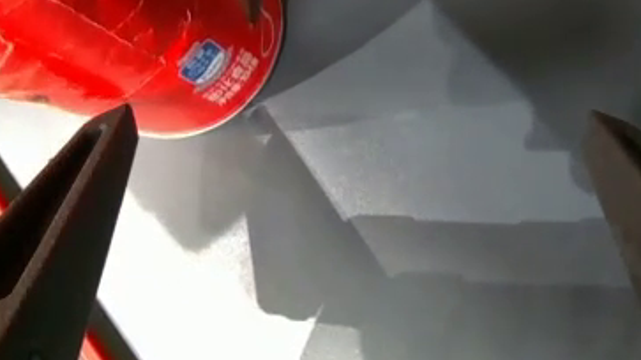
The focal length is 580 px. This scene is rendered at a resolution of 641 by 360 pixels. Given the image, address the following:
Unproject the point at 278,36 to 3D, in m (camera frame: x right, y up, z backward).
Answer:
(-0.013, 0.044, -0.175)

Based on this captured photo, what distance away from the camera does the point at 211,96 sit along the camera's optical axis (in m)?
0.154

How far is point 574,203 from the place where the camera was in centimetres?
16.0

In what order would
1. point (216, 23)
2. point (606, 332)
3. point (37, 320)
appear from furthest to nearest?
point (606, 332), point (216, 23), point (37, 320)

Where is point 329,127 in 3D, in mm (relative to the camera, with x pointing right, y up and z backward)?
(3, 16, -175)

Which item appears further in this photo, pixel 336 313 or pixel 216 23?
pixel 336 313

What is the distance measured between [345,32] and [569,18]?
66mm

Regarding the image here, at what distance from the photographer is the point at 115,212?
0.111 meters

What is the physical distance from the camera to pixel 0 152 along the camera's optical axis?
0.633 ft

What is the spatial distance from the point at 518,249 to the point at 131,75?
0.366 ft

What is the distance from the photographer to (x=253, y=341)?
0.569ft

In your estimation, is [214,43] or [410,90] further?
[410,90]

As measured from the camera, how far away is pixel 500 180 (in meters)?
0.164

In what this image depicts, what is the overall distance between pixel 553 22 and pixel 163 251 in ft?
0.448

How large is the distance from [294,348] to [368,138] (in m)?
0.065

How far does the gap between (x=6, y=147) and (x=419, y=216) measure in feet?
0.455

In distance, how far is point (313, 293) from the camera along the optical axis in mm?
171

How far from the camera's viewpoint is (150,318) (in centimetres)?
18.0

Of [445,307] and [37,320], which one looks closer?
[37,320]

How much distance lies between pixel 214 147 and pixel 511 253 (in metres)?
0.094

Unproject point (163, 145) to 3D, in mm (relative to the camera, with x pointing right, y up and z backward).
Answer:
(-50, 11, -185)

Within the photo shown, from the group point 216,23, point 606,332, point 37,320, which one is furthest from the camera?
point 606,332

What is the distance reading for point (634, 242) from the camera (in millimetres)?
101
